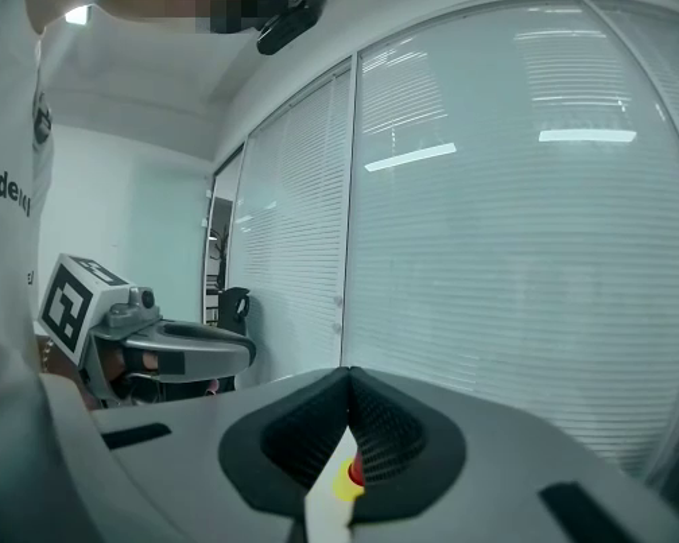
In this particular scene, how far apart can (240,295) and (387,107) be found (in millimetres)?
1067

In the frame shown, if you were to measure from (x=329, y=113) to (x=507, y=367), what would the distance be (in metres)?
1.161

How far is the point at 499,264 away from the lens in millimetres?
398

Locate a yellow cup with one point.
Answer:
(341,489)

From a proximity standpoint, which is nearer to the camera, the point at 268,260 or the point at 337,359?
the point at 337,359

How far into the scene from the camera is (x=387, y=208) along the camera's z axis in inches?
24.03

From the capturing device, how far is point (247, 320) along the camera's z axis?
45.53 inches

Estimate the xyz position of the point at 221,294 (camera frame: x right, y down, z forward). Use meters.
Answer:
(-0.699, 0.135, 1.115)

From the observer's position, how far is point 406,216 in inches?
22.33

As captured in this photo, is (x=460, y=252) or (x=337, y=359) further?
(x=337, y=359)

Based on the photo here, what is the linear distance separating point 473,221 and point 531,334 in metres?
0.301

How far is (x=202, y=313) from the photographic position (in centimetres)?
194.3

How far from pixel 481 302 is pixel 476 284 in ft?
0.145

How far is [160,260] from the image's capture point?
1682 millimetres

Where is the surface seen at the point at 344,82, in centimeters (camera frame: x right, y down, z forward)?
(1.5, -91.7, 78.2)

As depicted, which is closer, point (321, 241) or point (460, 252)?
point (460, 252)

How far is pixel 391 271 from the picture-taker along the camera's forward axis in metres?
0.589

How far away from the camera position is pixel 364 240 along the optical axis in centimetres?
65.8
